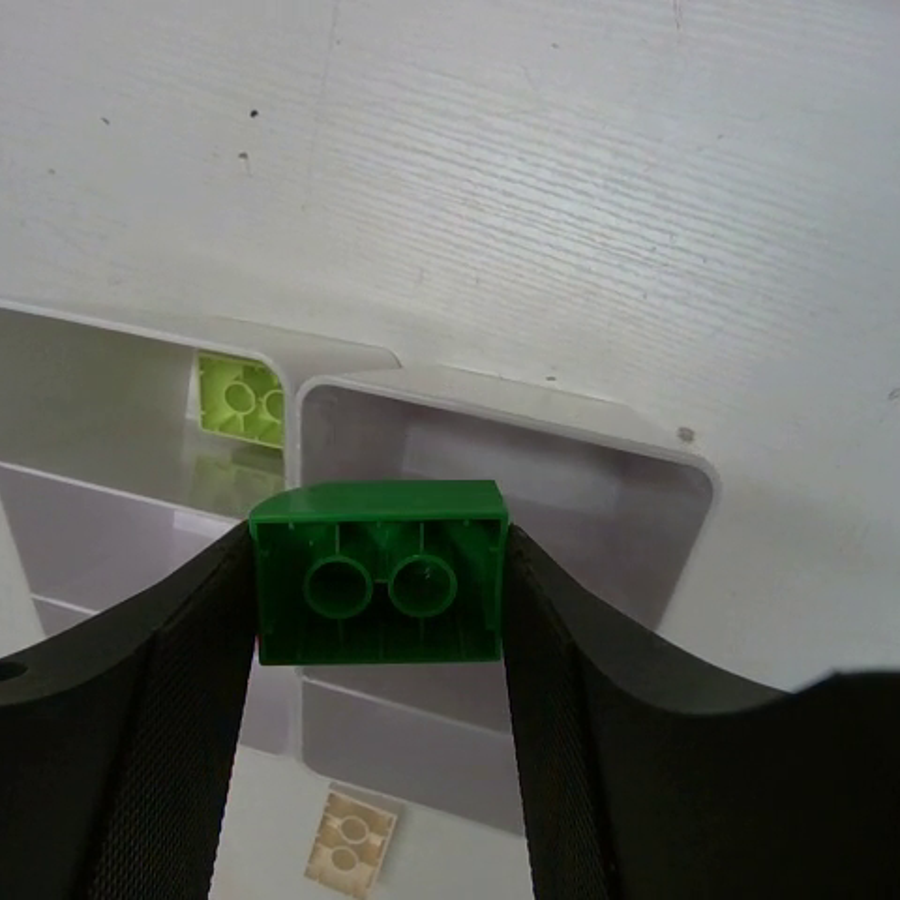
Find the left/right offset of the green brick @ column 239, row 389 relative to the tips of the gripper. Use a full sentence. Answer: In the left-right direction, the green brick @ column 239, row 389 is displaced from the claw by 5.7 centimetres left.
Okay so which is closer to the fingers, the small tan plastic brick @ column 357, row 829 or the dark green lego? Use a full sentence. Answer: Looking at the small tan plastic brick @ column 357, row 829 and the dark green lego, the one closer to the robot's fingers is the dark green lego.
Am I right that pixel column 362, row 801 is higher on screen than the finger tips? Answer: No.
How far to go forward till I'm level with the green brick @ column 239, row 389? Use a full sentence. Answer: Looking down the gripper's axis, the fingertips are behind the green brick @ column 239, row 389 by 10.5 centimetres.
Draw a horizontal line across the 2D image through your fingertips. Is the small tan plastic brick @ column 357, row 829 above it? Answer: No.
